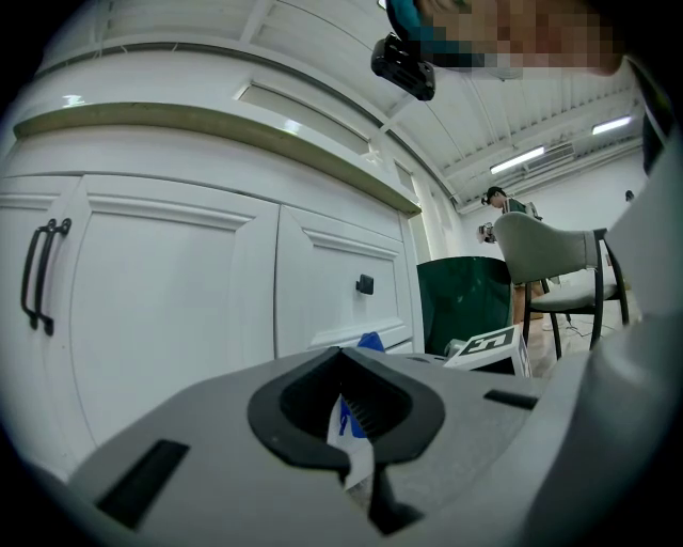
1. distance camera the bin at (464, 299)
67.1 cm
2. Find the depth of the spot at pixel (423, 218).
228.4 cm
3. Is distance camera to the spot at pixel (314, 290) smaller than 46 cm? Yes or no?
yes
